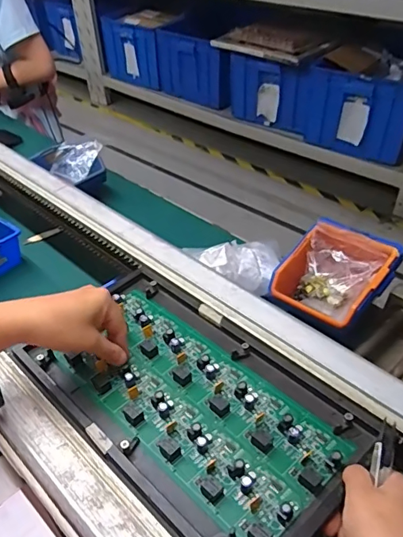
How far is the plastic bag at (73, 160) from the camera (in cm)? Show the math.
Edges: (96, 140), (73, 185)
Physical span: about 9.6 cm
Apparent span = sqrt((96 - 73)^2 + (185 - 140)^2) = 51 px
Focal length: about 450 px
Depth = focal length * physical span / apparent span = 450 * 9.6 / 51 = 84.7 cm
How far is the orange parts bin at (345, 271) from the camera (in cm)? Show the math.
Edges: (360, 232), (304, 320)
Physical span: about 13.3 cm
Apparent span = sqrt((360 - 304)^2 + (320 - 232)^2) = 104 px
Depth = focal length * physical span / apparent span = 450 * 13.3 / 104 = 57.5 cm
